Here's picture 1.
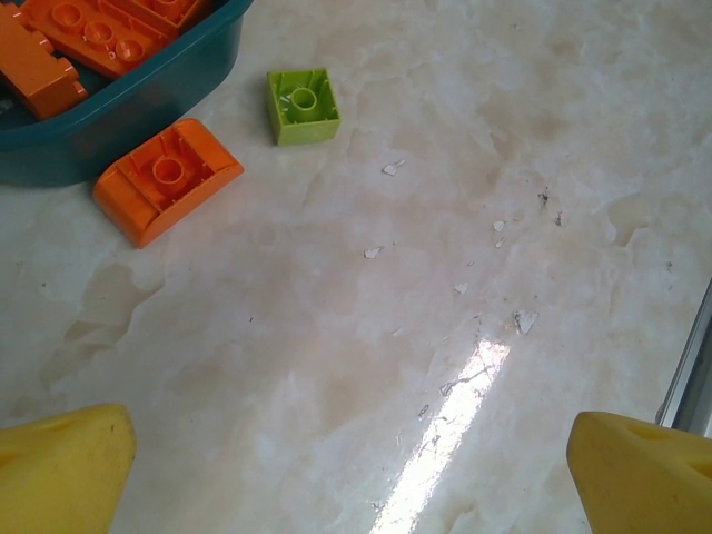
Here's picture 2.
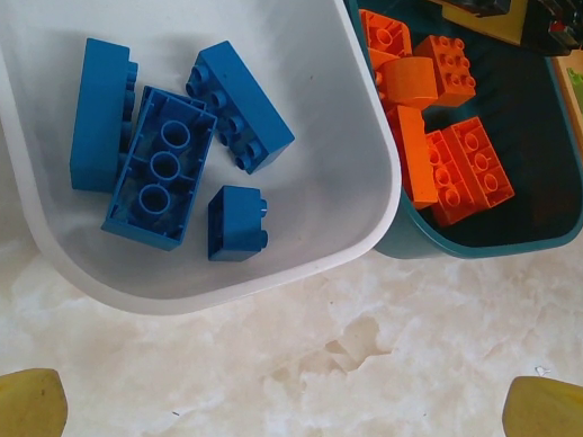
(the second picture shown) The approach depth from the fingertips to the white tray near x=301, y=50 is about 20.7 cm.
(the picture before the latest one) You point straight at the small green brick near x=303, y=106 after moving 2.6 cm to the left and 4.9 cm up.
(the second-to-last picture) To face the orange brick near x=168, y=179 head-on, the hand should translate 8.3 cm to the left and 2.2 cm up.
